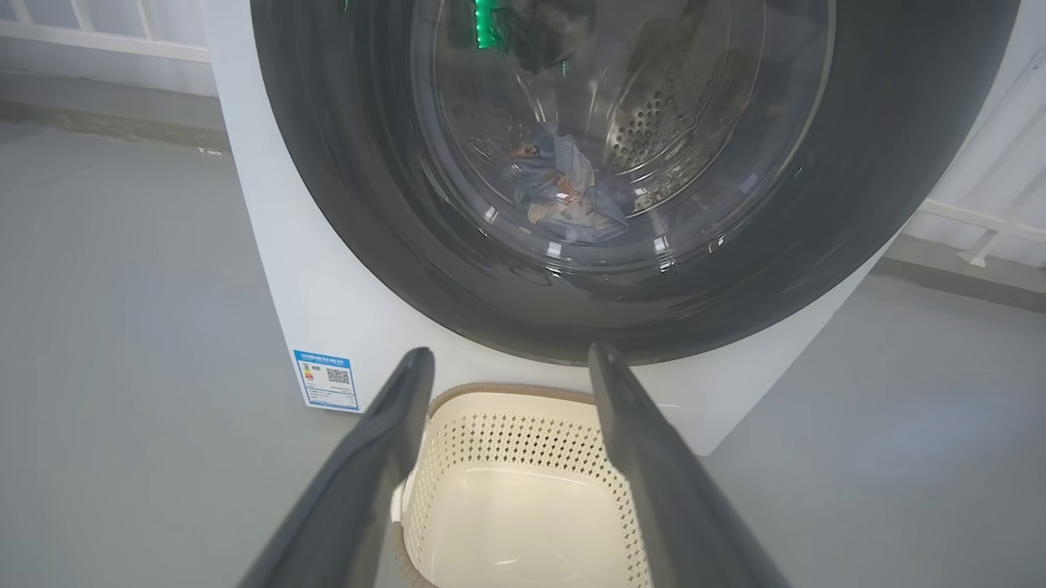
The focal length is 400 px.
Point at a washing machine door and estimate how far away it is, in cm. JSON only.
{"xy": [344, 164], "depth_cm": 29.2}
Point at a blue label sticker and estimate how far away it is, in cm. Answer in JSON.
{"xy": [326, 379], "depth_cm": 48.2}
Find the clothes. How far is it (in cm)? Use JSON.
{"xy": [564, 192], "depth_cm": 39.8}
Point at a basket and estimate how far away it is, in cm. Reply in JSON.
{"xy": [524, 433], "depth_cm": 49.1}
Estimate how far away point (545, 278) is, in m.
0.362
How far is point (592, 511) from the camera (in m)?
0.483
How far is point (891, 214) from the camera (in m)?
0.279
